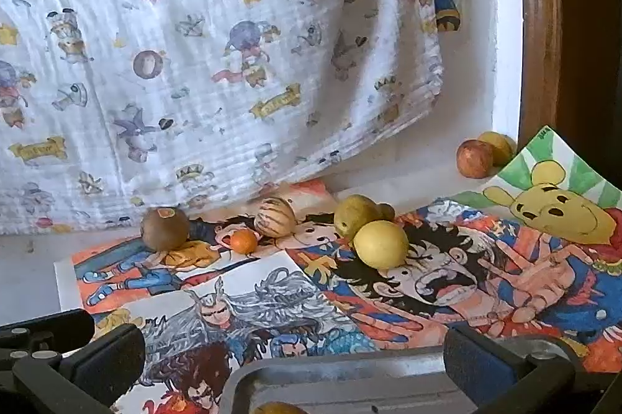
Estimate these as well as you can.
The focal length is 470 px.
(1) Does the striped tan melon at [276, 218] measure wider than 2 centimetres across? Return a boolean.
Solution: true
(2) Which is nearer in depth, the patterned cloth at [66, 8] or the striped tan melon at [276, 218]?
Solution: the patterned cloth
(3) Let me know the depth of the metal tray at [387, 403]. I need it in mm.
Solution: 352 millimetres
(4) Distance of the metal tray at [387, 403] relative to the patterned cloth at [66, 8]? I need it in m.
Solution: 0.527 metres
